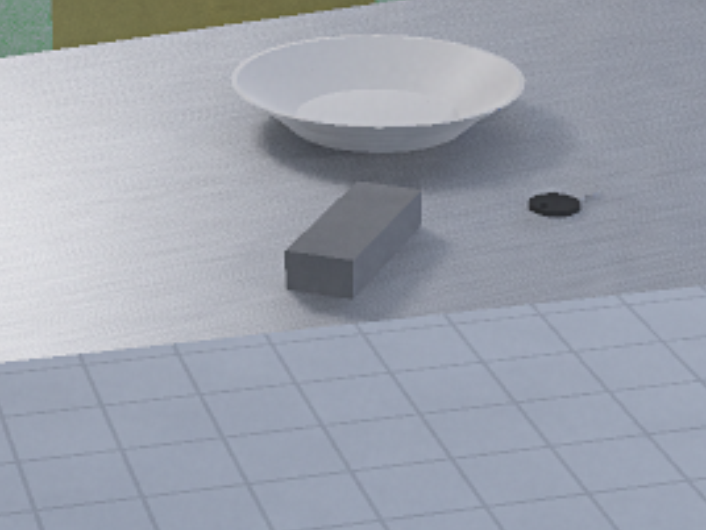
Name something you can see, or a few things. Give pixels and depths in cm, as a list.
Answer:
- plate (378, 90): 127.4 cm
- block (351, 241): 104.8 cm

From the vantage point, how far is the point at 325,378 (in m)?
0.962

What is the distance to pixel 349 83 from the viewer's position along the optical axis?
4.193 feet

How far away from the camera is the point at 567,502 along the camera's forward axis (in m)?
0.870

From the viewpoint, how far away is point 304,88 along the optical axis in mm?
1265

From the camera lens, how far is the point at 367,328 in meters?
1.006
